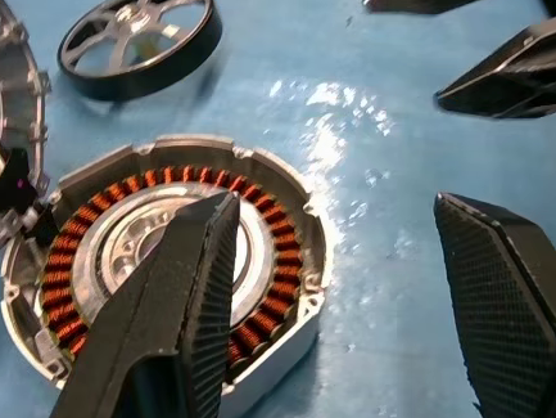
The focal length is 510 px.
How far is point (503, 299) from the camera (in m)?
0.076
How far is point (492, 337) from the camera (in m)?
0.079
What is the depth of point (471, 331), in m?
0.089
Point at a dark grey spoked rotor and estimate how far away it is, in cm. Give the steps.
Location: (130, 23)
Edges: (68, 77), (214, 4)
Span in the image = √((214 - 68)² + (77 - 4)²) = 163 px
Actual span ≈ 7.7 cm
Depth = focal length × actual span / span in the image = 510 × 7.7 / 163 = 24.1 cm
